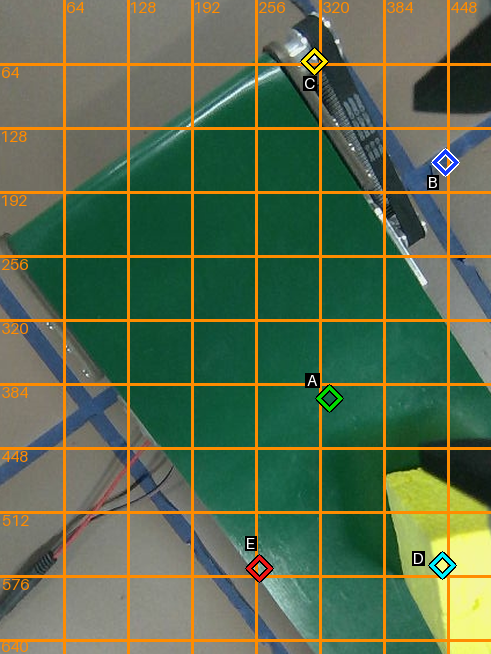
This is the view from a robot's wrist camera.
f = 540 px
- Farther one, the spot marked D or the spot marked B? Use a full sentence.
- Measured from the camera, the farther of the spot marked D and the spot marked B is the spot marked B.
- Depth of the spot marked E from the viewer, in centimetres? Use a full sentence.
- The estimated depth of the spot marked E from the camera is 27.6 centimetres.
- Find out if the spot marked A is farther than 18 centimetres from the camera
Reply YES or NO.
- YES
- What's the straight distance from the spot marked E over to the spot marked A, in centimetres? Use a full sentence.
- The straight-line distance between the spot marked E and the spot marked A is 9.5 centimetres.
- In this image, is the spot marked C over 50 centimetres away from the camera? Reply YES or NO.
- NO
